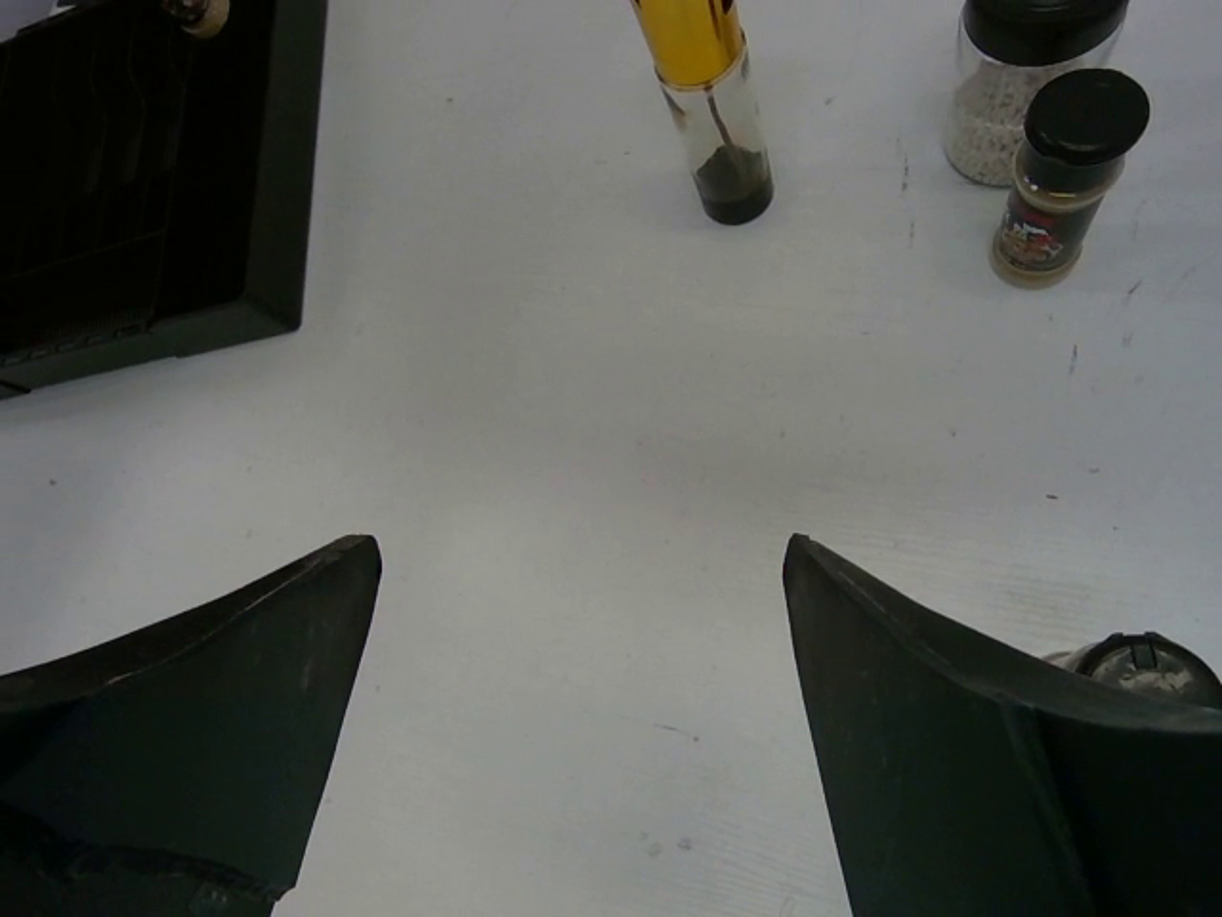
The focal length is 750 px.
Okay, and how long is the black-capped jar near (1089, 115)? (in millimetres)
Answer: about 104 millimetres
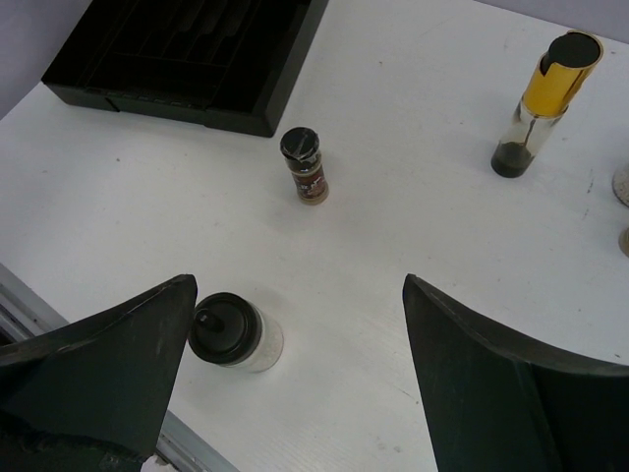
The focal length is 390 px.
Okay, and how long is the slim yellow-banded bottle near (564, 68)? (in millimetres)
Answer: about 167 millimetres
